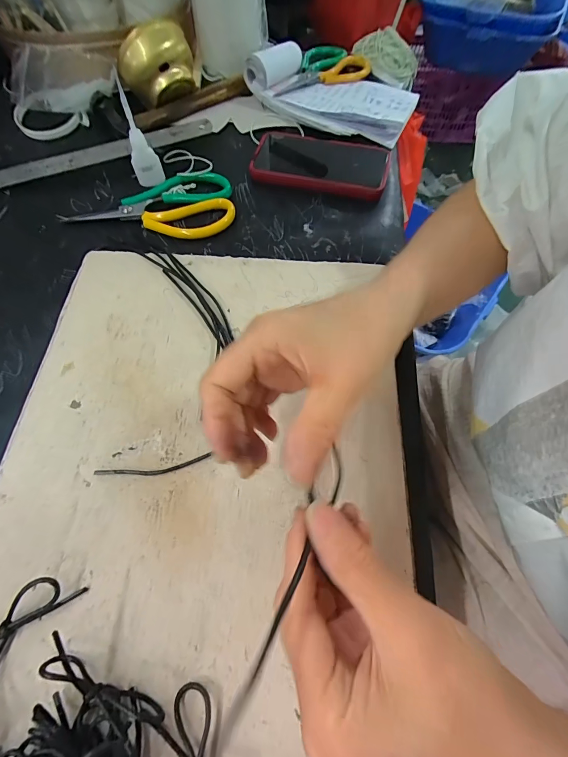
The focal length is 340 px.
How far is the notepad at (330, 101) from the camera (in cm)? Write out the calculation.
Edges: (246, 61), (405, 128)
True size: about 24.0 cm
Apparent size = sqrt((405 - 246)^2 + (128 - 61)^2) = 173 px
Depth = focal length * true size / apparent size = 340 * 24.0 / 173 = 47.2 cm
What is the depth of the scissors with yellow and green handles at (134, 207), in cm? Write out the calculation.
Edges: (59, 219), (231, 201)
True size: about 20.1 cm
Apparent size = sqrt((231 - 59)^2 + (219 - 201)^2) = 173 px
Depth = focal length * true size / apparent size = 340 * 20.1 / 173 = 39.5 cm
